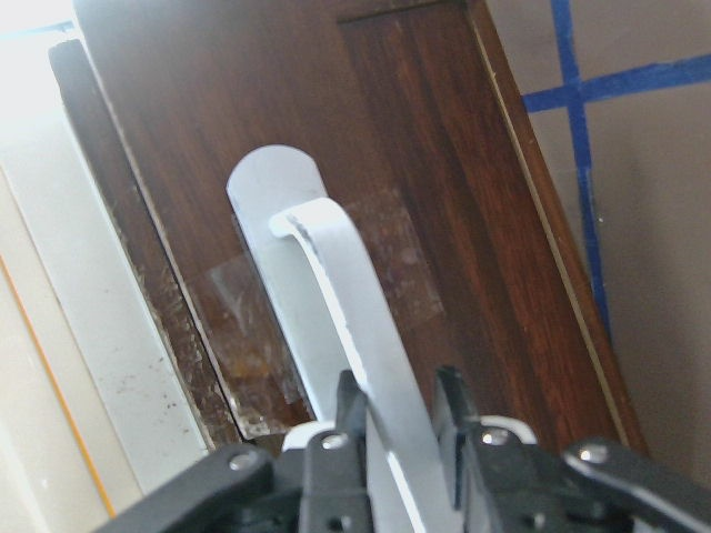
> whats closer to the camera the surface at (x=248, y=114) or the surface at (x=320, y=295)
the surface at (x=320, y=295)
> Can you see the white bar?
yes
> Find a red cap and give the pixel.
I don't see the red cap anywhere in the frame.
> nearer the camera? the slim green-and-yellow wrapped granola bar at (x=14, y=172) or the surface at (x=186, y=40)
I can't answer that: there isn't a slim green-and-yellow wrapped granola bar in the photo.
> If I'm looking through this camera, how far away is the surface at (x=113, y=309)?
19.9 cm
